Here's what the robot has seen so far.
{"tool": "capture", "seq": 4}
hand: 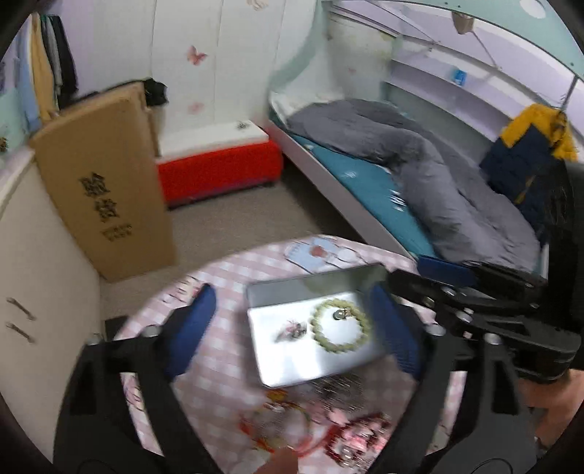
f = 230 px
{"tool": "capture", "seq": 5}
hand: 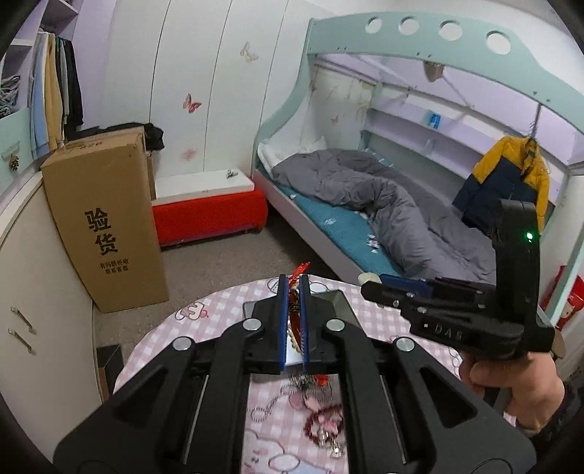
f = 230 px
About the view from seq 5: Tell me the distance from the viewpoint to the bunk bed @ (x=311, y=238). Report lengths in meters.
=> 1.208
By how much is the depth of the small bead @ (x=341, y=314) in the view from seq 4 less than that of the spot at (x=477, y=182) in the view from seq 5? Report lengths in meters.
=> 0.856
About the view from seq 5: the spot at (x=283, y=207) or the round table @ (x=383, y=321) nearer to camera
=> round table @ (x=383, y=321)
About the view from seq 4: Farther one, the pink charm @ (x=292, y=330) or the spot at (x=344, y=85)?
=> spot at (x=344, y=85)
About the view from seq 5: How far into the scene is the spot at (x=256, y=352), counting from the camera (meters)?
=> 0.068
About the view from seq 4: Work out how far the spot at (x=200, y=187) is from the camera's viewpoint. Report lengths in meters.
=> 1.231
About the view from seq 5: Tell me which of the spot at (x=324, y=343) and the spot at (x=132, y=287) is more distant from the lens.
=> spot at (x=132, y=287)
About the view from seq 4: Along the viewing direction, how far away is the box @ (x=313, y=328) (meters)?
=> 0.228
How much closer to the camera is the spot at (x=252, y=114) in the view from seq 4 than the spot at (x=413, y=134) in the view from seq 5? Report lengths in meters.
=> 0.233
